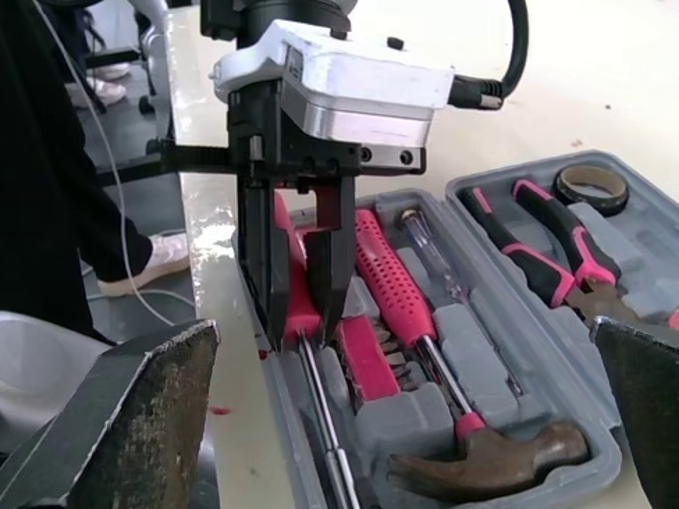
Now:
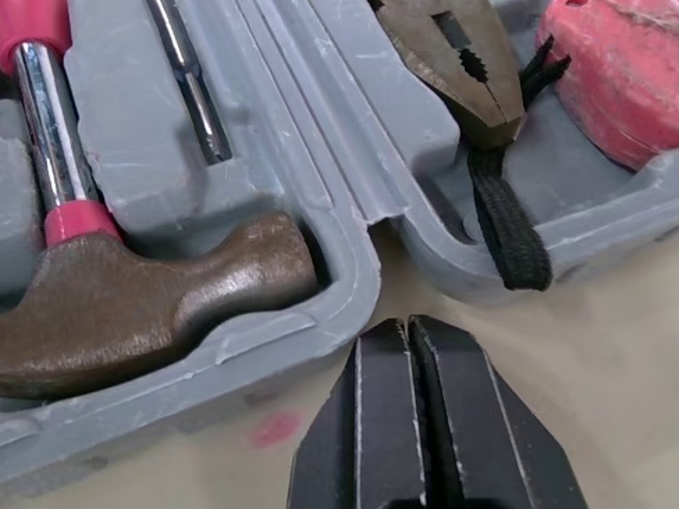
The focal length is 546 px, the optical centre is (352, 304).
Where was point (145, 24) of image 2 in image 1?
[476, 328]
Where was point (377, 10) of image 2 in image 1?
[583, 320]
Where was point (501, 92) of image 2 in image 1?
hidden
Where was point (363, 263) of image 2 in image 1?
[612, 446]
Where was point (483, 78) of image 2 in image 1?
hidden
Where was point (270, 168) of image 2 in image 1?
[553, 399]
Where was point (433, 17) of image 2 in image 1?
hidden
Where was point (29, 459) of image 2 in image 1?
out of view
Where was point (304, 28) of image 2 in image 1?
[555, 332]
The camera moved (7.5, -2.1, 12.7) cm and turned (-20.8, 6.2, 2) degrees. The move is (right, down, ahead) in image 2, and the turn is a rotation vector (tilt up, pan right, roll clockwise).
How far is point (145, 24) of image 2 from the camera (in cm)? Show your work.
Same point in image 1: (476, 328)
Lens distortion: small
Corrected for the turn = (476, 328) rotated by (20.8, -6.2, -2) degrees = (417, 121)
Shift in x = 417 - 145 = 272 px
Pixels from centre = 417 - 352 = 65 px
Depth = (focal length * move right - pixels from centre * move ahead) / shift = (546 * 7.5 - 65 * 12.7) / 272 = (4095 - 825.5) / 272 = 3269.5 / 272 = 12.0 cm
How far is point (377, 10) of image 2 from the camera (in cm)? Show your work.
Same point in image 1: (583, 320)
Lens distortion: small
Corrected for the turn = (583, 320) rotated by (20.8, -6.2, -2) degrees = (524, 111)
Shift in x = 524 - 377 = 147 px
Pixels from centre = 524 - 352 = 172 px
Depth = (focal length * move right - pixels from centre * move ahead) / shift = (546 * 7.5 - 172 * 12.7) / 147 = (4095 - 2184.4) / 147 = 1910.6 / 147 = 13.0 cm
